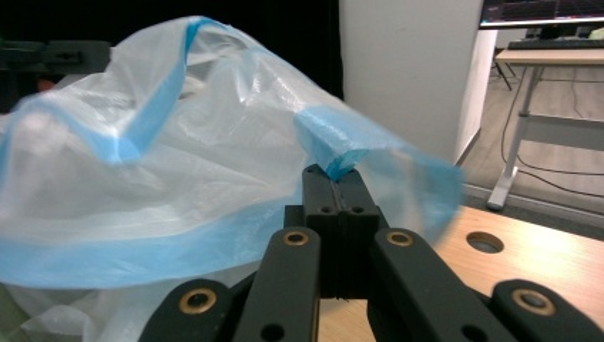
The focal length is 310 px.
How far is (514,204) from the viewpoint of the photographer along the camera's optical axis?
1581 mm

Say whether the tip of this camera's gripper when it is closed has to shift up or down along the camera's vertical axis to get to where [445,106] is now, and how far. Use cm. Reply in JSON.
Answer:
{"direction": "up", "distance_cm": 36.3}

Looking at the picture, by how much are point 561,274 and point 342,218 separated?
470 millimetres

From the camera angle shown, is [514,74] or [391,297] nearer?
[391,297]

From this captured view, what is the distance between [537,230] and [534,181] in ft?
5.204

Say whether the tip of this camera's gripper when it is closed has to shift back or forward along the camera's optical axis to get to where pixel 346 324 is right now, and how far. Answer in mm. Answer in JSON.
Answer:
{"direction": "forward", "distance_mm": 243}

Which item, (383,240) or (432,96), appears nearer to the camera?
(383,240)

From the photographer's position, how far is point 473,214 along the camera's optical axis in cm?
52.3

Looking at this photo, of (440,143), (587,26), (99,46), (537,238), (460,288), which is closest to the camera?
(460,288)

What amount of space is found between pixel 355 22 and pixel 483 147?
4.107ft

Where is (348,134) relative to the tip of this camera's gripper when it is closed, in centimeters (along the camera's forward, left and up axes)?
(1.0, -1.0, 2.1)

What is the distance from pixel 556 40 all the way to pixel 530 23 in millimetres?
137

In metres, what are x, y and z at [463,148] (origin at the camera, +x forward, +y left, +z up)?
(1.950, -1.026, 0.136)

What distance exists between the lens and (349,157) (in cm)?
11.5

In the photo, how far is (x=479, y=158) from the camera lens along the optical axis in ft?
6.578

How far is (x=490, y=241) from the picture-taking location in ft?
1.516

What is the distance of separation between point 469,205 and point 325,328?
58.90 inches

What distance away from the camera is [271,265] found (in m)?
0.062

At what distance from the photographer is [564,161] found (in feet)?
6.307

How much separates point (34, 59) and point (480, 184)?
1930 millimetres

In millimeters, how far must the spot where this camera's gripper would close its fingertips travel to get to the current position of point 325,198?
23

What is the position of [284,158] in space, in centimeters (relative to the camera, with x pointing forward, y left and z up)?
(15.4, 0.9, 0.6)

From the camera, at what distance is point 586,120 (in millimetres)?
1453

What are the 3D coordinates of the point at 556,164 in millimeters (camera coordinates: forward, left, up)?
(1894, -1571, 36)

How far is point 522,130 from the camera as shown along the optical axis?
1609 millimetres

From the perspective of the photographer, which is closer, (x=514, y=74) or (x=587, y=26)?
(x=587, y=26)

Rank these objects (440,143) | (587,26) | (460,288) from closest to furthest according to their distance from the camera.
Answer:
(460,288), (587,26), (440,143)
